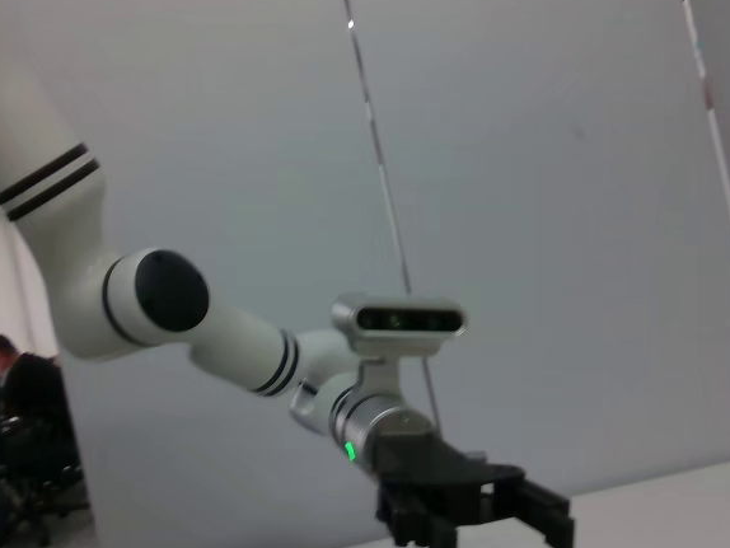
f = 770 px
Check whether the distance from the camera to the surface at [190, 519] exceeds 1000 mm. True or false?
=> False
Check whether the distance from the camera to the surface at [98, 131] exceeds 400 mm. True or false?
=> True
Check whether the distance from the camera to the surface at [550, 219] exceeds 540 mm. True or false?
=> True
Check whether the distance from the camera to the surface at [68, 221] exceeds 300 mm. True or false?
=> True
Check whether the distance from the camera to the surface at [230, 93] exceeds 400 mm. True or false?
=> True
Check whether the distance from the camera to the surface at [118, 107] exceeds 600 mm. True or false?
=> True
